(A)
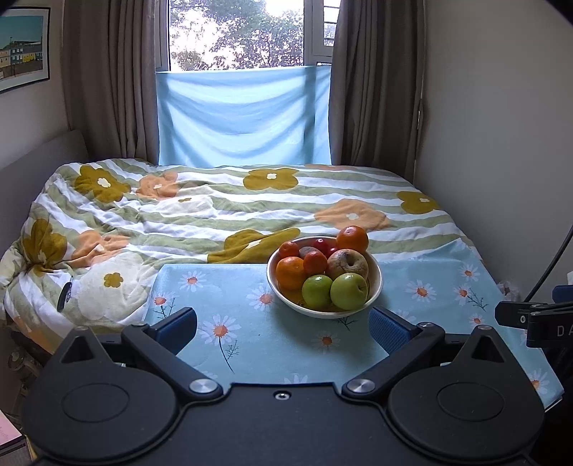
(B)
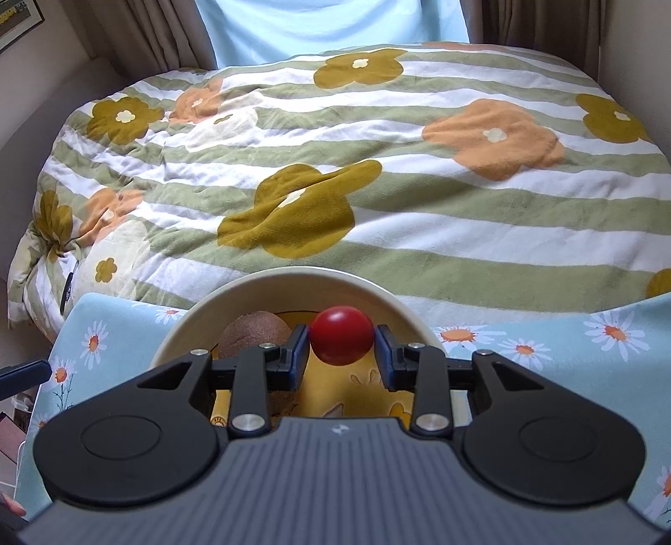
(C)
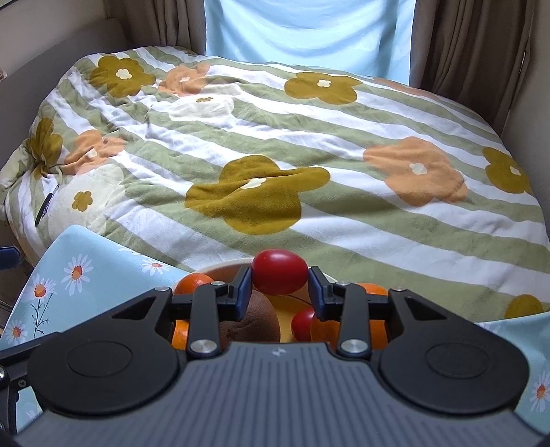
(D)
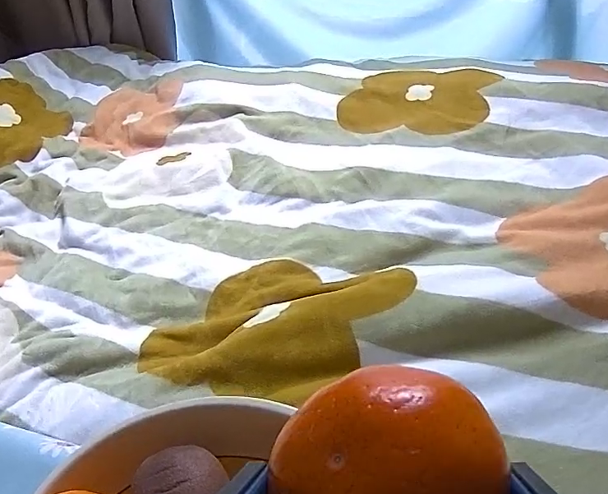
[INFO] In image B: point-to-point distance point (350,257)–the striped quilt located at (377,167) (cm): 17.0
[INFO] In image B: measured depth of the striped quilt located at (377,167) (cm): 51.1
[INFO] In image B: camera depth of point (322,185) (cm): 51.6
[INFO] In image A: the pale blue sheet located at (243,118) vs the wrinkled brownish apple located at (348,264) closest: wrinkled brownish apple
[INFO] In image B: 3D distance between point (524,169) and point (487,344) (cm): 41.9
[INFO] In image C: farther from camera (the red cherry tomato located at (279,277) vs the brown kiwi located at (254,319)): brown kiwi
